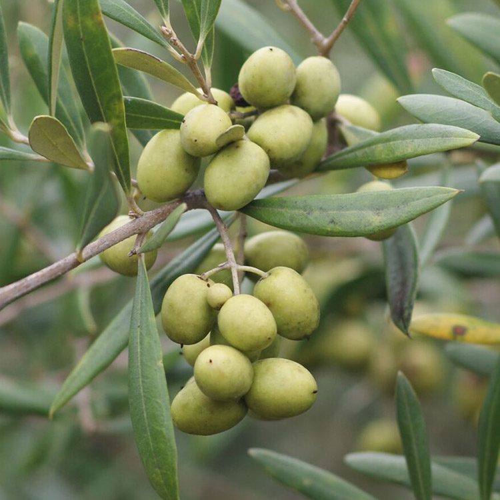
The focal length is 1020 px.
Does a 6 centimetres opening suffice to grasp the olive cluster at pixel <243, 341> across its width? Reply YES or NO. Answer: YES
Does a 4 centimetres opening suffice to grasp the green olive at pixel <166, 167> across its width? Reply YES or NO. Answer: YES
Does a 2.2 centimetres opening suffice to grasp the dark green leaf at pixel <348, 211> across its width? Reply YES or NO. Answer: YES
